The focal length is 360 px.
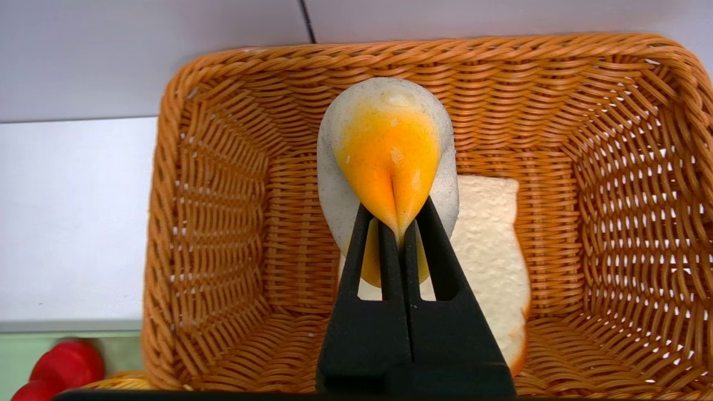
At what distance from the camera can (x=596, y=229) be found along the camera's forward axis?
0.239 metres

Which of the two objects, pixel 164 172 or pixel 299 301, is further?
pixel 299 301

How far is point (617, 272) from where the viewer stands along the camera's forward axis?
0.223 metres

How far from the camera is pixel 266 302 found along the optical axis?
0.258 meters

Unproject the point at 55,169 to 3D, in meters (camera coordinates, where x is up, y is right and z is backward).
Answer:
(0.027, -0.245, -0.289)

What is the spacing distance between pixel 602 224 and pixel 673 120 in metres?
0.074

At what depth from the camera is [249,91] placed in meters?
0.215

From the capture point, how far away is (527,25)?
0.190 meters

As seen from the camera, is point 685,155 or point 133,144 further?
point 133,144

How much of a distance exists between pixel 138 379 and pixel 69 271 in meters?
0.118

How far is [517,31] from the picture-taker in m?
0.194

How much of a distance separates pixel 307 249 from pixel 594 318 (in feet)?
0.639

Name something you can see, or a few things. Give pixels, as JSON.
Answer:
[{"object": "fried egg", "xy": [387, 150]}]

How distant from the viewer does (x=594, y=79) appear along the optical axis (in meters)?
0.204

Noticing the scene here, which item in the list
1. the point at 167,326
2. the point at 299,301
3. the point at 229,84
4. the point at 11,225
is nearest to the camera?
the point at 167,326

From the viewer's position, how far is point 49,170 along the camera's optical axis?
0.949 feet

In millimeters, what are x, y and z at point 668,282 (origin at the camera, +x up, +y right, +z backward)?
(-43, 166, -192)

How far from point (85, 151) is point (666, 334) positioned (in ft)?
1.349
